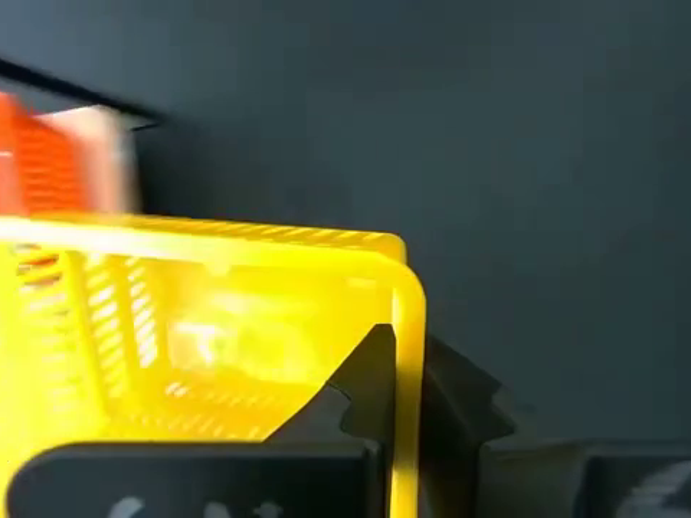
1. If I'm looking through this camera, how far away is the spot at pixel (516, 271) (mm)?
298 mm
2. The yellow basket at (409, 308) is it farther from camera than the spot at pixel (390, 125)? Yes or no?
No
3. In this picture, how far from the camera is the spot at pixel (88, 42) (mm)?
370 mm
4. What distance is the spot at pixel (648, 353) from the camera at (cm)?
28.1 cm
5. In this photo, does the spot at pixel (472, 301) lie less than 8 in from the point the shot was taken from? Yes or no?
No
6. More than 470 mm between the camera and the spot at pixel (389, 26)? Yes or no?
No
